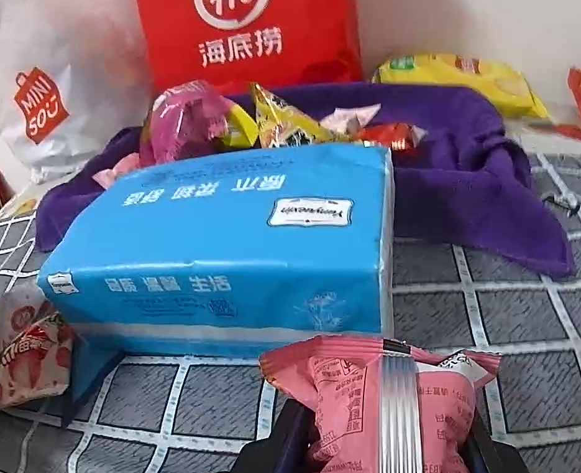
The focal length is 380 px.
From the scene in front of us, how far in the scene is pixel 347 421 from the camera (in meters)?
0.079

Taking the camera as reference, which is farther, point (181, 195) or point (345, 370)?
point (181, 195)

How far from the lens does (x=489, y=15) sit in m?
0.366

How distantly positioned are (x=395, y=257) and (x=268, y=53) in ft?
0.918

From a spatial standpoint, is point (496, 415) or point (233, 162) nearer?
point (496, 415)

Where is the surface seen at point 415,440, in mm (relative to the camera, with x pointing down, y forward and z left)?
(42, 68, -25)

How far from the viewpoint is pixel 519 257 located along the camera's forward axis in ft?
0.541

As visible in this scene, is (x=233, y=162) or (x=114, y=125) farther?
(x=114, y=125)

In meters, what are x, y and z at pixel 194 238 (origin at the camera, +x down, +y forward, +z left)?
(0.000, 0.132, 0.034)

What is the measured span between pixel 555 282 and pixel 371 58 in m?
0.382

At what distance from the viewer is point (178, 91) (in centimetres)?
28.9

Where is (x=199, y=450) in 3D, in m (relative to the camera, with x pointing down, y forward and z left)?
(0.076, 0.124, 0.038)

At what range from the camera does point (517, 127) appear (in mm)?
316

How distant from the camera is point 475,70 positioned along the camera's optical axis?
354mm

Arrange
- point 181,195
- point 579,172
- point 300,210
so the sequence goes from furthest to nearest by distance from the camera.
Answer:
1. point 579,172
2. point 181,195
3. point 300,210

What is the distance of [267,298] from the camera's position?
0.123 meters

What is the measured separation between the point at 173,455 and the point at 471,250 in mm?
168

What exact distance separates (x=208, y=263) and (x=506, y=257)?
0.142 m

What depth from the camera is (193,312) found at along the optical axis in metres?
0.137

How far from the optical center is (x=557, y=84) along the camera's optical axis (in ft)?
1.264

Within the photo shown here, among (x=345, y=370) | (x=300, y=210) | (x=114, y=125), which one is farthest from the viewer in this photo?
(x=114, y=125)

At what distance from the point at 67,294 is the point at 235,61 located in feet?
1.020
